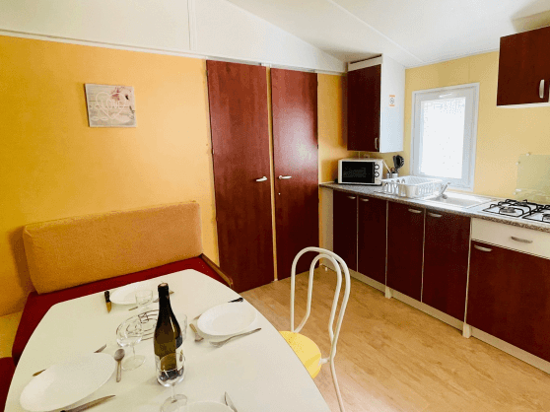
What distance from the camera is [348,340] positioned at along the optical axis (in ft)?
7.62

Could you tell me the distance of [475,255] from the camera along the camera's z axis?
80.2 inches

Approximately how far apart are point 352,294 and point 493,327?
1213mm

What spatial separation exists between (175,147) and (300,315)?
68.4 inches

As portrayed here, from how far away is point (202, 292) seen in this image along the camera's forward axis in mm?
1578

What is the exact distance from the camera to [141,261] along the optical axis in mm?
2524

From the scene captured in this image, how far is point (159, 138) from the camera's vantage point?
2584 mm

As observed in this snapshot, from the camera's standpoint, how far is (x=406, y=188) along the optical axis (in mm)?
2545

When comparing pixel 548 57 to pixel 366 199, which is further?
pixel 366 199

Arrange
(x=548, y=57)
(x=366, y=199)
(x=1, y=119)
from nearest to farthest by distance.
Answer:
(x=548, y=57) → (x=1, y=119) → (x=366, y=199)

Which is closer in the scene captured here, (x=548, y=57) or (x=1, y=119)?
(x=548, y=57)

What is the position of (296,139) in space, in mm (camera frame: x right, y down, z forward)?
(241, -696, 3153)

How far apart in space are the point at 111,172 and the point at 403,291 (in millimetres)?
2533

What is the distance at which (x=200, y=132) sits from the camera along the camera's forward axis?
8.95ft

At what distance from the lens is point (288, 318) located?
2.70m

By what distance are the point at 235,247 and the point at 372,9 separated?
235 cm

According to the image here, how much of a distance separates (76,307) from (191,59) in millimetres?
1953

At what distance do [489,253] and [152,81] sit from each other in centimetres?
276

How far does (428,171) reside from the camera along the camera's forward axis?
2962 mm

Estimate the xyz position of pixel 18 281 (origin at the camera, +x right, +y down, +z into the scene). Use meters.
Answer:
(-1.68, 0.48, 2.35)

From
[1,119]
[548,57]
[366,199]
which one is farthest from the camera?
[366,199]

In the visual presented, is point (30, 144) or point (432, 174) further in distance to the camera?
point (432, 174)

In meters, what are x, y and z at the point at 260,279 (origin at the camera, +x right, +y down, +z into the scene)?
(-0.11, 0.74, 3.28)
